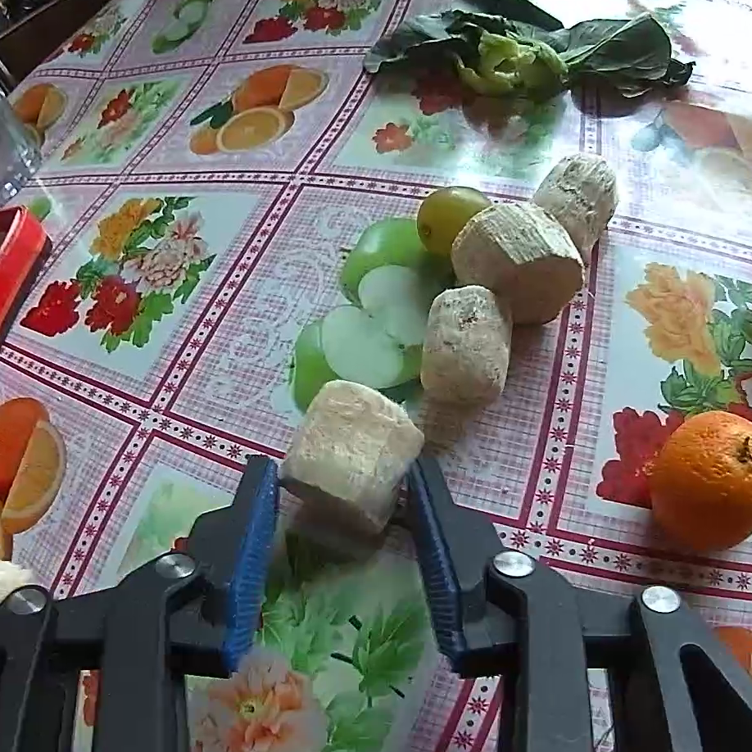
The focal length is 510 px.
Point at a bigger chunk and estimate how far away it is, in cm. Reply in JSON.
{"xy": [355, 443], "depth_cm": 11.6}
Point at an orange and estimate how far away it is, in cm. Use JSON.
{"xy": [715, 469], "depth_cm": 8.7}
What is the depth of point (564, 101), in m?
0.212
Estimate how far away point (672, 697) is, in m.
0.043
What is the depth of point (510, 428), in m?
0.134
